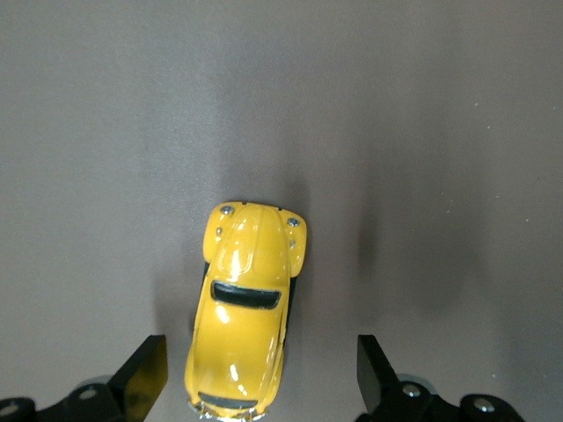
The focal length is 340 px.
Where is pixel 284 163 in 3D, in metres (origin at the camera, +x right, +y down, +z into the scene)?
(0.000, -0.026, 0.168)

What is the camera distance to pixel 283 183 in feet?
0.555

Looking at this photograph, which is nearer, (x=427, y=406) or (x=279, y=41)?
(x=427, y=406)

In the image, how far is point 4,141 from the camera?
163 mm

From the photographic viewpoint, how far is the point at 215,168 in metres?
0.168

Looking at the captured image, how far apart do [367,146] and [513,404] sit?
160 millimetres

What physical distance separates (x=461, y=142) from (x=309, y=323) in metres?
0.120

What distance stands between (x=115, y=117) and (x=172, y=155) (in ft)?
0.107

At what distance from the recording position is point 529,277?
0.578 ft

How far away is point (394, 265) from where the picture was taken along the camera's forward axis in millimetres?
174

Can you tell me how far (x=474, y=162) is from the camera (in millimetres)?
171

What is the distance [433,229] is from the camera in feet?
0.567

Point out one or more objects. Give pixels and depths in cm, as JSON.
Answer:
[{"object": "beetle car", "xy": [247, 300], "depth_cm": 14.3}]

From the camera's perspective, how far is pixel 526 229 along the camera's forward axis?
0.571ft

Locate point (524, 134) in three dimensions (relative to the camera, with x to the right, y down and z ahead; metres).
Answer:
(0.121, -0.041, 0.170)

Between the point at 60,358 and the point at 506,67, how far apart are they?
0.268 m
